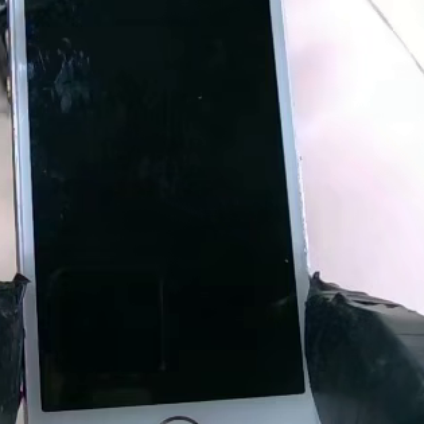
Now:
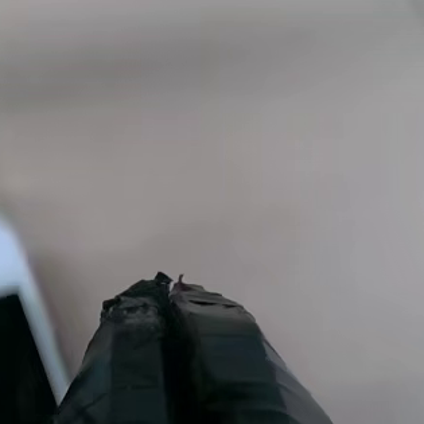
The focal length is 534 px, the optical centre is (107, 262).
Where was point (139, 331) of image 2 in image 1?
on the gripper
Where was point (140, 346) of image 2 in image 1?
on the gripper
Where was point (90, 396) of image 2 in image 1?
on the gripper
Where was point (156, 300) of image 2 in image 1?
on the gripper
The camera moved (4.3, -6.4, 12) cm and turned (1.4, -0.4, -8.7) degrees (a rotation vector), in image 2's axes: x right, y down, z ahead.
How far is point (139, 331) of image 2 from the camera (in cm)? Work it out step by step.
Same point in image 1: it moves with the camera, so can't triangulate
Depth by eye ≈ 7.3 cm
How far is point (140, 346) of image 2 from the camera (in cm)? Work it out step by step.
Same point in image 1: it moves with the camera, so can't triangulate
Depth by eye ≈ 7.0 cm
